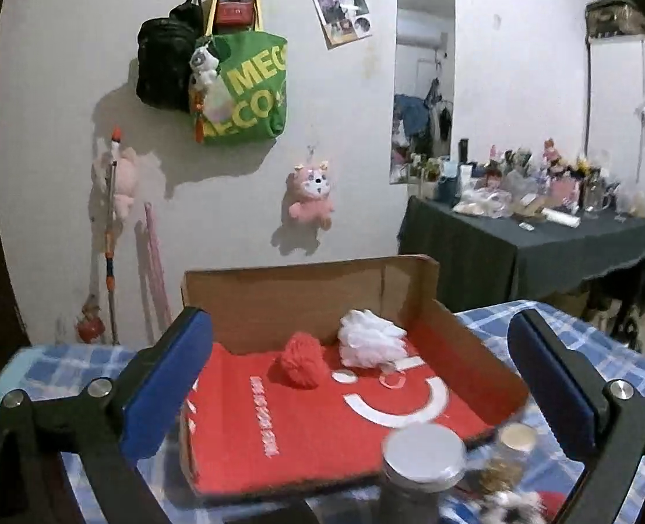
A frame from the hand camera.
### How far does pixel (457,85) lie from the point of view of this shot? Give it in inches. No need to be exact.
About 53 inches

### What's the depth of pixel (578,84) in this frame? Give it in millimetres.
About 1497 millimetres

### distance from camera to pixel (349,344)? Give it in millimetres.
About 474 millimetres

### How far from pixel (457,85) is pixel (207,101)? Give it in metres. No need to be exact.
About 1.05 metres

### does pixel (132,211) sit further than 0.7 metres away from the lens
Yes

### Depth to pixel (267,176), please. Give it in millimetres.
About 1315 millimetres

